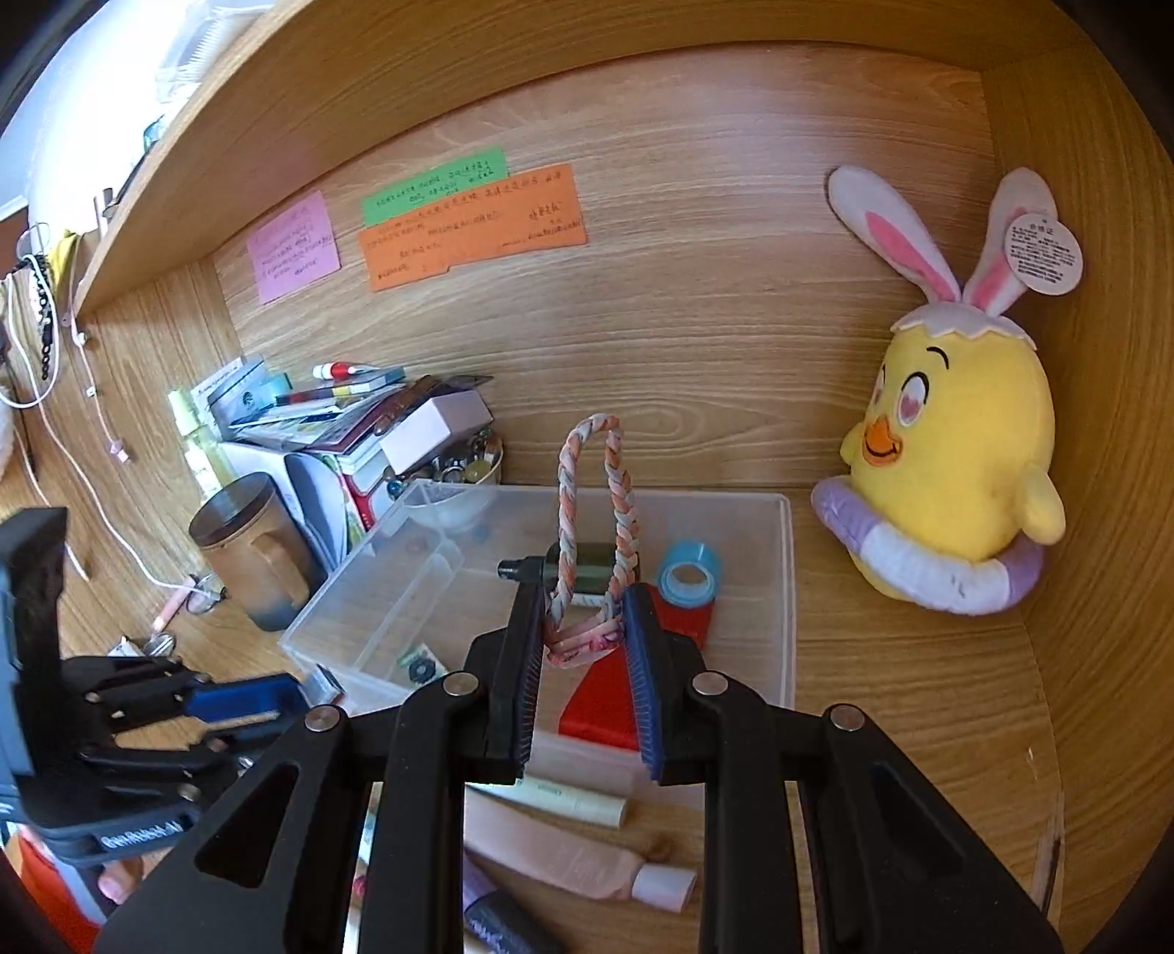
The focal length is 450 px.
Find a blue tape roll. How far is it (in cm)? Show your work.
Position in the image: (695, 555)
Opposite edges: (680, 607), (699, 542)
Span in the image = √((699 - 680)² + (607 - 542)²) = 68 px
True span ≈ 4.3 cm
Depth = focal length · true span / span in the image = 450 · 4.3 / 68 = 28.5 cm
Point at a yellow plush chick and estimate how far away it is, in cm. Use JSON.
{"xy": [947, 505], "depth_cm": 16.9}
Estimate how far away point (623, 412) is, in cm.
37.1
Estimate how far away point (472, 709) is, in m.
0.071
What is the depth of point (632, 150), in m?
0.246
